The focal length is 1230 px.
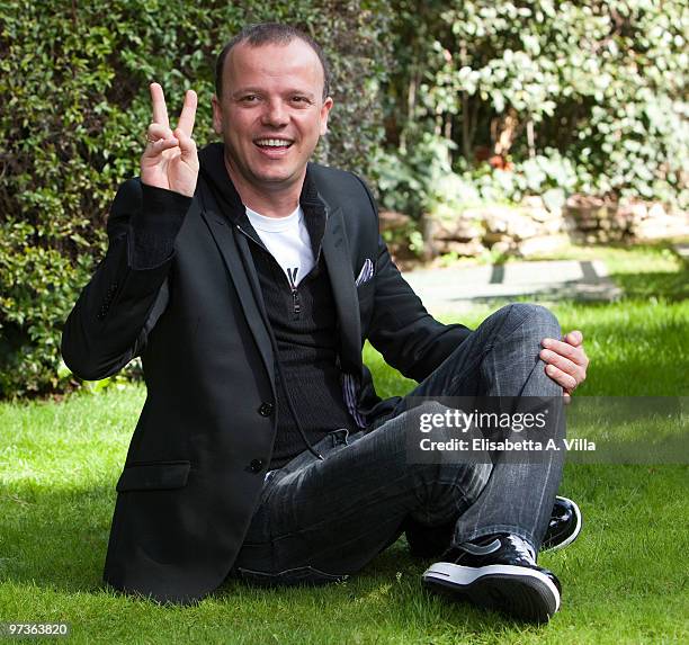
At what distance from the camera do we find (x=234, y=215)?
3072 millimetres

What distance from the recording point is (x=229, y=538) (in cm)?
293

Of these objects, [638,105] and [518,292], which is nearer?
[518,292]

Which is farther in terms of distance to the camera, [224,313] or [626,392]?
[626,392]

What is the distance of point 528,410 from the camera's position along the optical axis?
285 centimetres

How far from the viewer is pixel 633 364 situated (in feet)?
19.3

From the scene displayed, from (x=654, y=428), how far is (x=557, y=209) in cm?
701

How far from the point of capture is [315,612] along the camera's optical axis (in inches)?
115

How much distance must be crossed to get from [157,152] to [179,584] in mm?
1032

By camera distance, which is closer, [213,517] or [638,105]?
[213,517]

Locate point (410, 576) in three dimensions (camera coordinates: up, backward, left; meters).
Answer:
(-0.66, -3.19, -0.17)

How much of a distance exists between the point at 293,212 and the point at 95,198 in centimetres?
266

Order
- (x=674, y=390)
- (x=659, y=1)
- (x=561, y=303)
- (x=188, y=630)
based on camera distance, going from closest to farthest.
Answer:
(x=188, y=630), (x=674, y=390), (x=561, y=303), (x=659, y=1)

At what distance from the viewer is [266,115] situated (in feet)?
10.2

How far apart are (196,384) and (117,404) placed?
8.80 ft

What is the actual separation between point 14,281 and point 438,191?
6117mm

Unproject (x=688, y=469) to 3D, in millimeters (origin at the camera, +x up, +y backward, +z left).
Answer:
(-511, -4262, -1192)

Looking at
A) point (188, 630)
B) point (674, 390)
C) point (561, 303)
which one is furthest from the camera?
point (561, 303)

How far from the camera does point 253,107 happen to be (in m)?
3.12

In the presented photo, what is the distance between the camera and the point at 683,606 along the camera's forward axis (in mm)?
2926

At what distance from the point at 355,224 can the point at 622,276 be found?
20.4 feet

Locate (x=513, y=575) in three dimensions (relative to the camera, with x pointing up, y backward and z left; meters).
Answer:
(-0.53, -2.56, -0.35)

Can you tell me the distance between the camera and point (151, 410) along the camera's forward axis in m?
2.99
